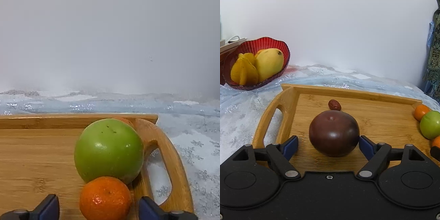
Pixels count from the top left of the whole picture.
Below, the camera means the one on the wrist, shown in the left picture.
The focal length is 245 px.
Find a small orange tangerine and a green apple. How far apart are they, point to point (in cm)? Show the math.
Small orange tangerine: pixel (105, 201), depth ≈ 15.9 cm
Green apple: pixel (108, 149), depth ≈ 18.2 cm
Difference across the image ≈ 3.3 cm
Depth difference = 18.2 - 15.9 = 2.3 cm
Total distance = √(difference across the image² + depth difference²) = √(3.3² + 2.3²) = 4.0 cm
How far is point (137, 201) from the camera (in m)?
0.192
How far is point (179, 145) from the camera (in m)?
0.294
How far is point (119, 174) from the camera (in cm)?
18.4
